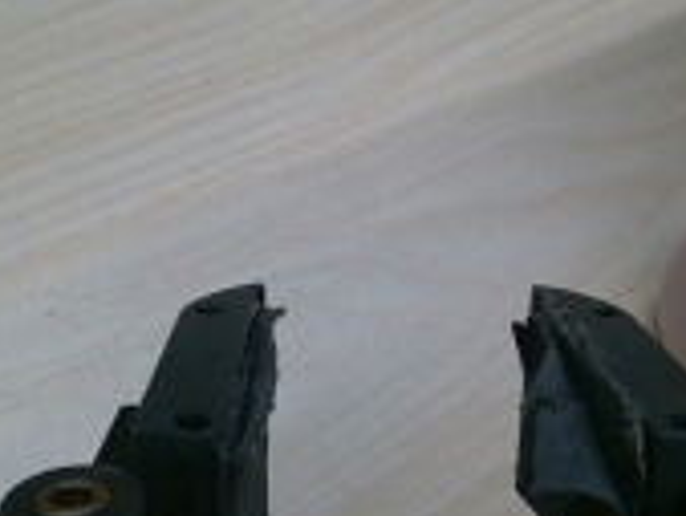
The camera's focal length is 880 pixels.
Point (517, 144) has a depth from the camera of 22.1 centimeters.
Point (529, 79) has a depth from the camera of 23.3 centimeters.
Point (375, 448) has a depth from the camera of 17.6 centimeters.
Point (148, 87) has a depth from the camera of 21.9 centimeters.
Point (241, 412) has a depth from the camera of 8.1 centimeters.
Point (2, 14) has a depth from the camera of 22.7 centimeters.
